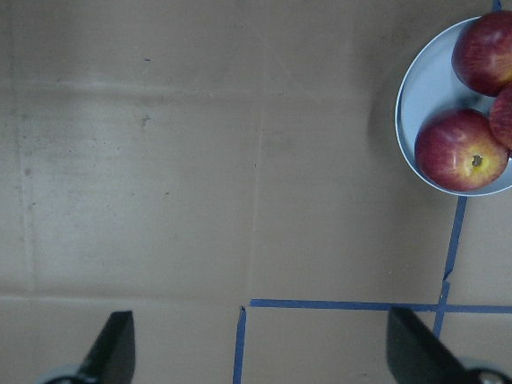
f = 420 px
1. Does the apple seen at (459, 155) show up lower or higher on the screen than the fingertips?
higher
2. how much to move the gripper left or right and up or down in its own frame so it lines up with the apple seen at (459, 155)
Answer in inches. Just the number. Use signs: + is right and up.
7.9, 1.9
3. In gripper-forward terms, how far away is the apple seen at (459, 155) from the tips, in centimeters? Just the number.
23.3
